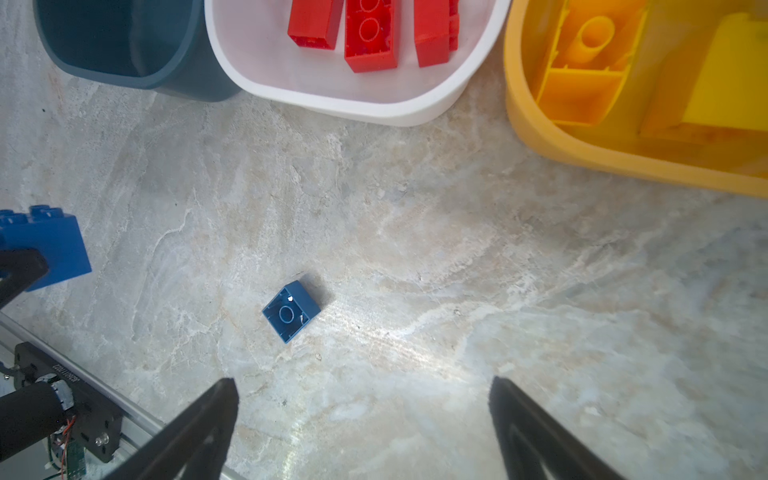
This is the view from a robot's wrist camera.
Estimate the camera's range to the yellow container located at (x=580, y=149). I need it in cm. Number only.
Answer: 11
Robot, how far are your fingertips from the blue lego located at (x=292, y=309)? I need it in cm. Number only.
Answer: 13
To point the jaws dead-on at the yellow container located at (x=580, y=149), how much should they move horizontally and vertically in the end effector's frame? I need it in cm. Number only. Positive means right and up.
Answer: 9, 7
fingertips to the dark blue container located at (x=137, y=44) under 19 centimetres?
Answer: no
